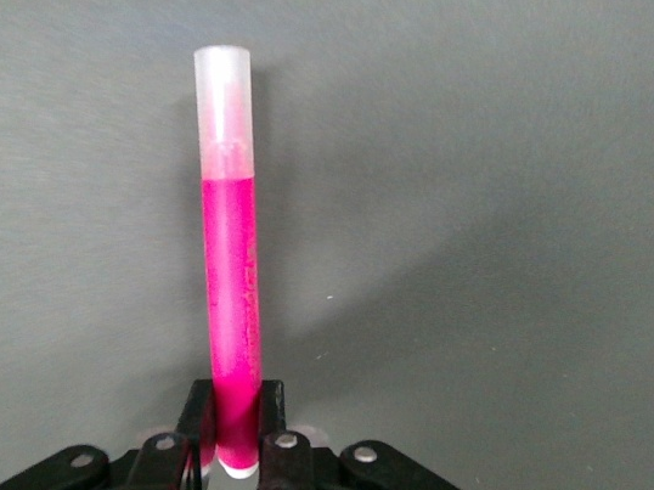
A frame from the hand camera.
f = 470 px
How wide is the marker, for grasping purposes?
15mm
From the image, estimate how long the marker really is.
130mm
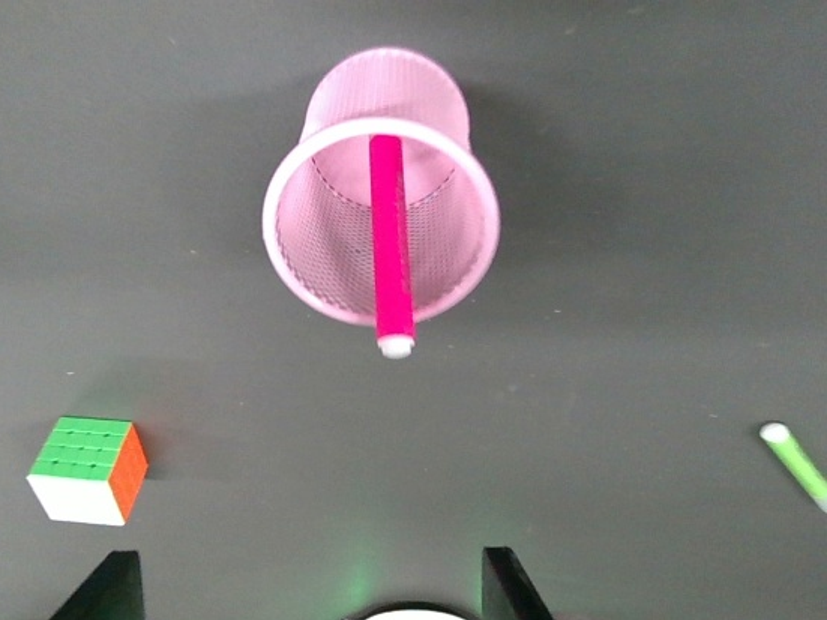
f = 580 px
How wide is the puzzle cube, for grasping purposes?
88mm
